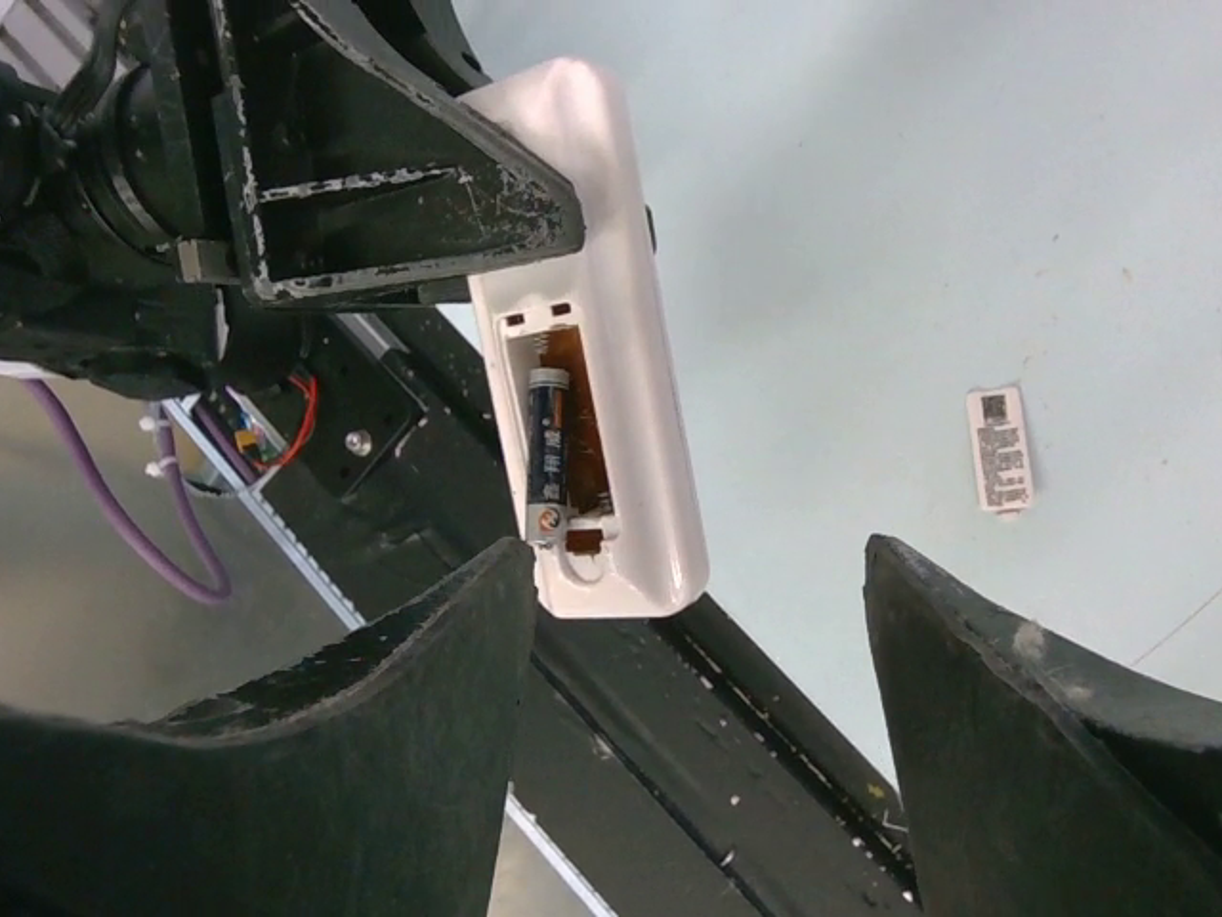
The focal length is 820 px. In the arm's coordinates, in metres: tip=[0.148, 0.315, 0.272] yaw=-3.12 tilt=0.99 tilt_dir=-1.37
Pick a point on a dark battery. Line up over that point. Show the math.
Dark battery: pixel (550, 381)
Spot straight below the gripper: (842, 541)
Offset right in the picture ~ -0.046 m
Offset up in the picture ~ 0.040 m
Picture right, in the arm's axes = (cos(yaw), sin(yaw)) = (cos(-3.12), sin(-3.12)) = (-1.000, -0.022)
Picture up, in the arm's axes = (-sin(yaw), cos(yaw)) = (0.022, -1.000)
Move = offset right * picture right + offset up * picture up = -0.046 * (-1.000, -0.022) + 0.040 * (0.022, -1.000) = (0.047, -0.039) m
New position = tip + move = (0.148, 0.315) + (0.047, -0.039) = (0.195, 0.276) m
Distance to move = sqrt(0.047**2 + (-0.039)**2) = 0.061 m
Lined up before moving (within 0.02 m)? 0.061 >= 0.02, so no
